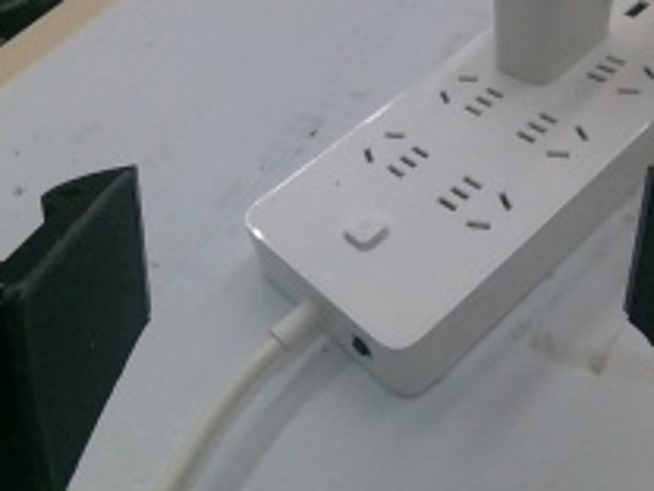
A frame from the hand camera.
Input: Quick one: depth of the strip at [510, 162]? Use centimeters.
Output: approximately 24.1cm
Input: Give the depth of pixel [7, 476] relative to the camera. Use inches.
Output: approximately 3.0in
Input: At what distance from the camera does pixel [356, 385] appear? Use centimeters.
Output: approximately 23.2cm
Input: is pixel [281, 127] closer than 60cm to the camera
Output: yes
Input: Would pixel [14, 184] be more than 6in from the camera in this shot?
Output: yes
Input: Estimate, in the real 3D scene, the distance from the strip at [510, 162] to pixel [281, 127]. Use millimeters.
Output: approximately 124mm
